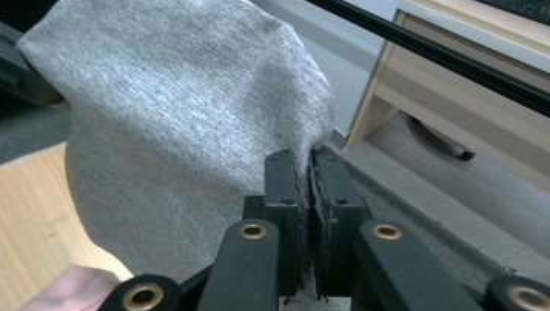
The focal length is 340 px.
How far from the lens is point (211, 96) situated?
13.3 cm

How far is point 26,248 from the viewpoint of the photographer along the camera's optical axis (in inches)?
16.70

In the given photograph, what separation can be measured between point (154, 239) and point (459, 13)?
4.010 ft

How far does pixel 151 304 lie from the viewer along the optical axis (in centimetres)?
5.4

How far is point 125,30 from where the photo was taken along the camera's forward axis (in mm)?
143

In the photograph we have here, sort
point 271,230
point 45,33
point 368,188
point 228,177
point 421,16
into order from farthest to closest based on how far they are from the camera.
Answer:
1. point 368,188
2. point 421,16
3. point 45,33
4. point 228,177
5. point 271,230

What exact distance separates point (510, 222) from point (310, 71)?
168.5 centimetres

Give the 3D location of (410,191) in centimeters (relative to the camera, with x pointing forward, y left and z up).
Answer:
(147.4, -59.6, -16.0)

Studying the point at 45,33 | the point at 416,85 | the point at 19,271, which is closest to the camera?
the point at 45,33

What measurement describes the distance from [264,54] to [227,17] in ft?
0.074

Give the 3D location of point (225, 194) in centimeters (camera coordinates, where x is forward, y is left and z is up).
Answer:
(12.6, 1.9, -1.5)

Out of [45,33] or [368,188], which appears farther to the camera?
[368,188]

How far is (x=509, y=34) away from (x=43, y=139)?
1739 millimetres

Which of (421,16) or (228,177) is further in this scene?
(421,16)

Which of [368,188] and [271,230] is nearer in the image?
[271,230]

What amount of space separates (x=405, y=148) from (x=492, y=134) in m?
0.528

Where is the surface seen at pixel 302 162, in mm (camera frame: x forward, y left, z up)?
(104, -9, -2)

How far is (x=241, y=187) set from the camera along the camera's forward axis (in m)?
0.118

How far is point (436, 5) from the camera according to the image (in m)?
1.108

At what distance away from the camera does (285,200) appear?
0.262 feet

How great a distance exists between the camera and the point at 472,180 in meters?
1.593

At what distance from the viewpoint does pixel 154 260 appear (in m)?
0.179

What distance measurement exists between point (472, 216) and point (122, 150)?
1579 mm
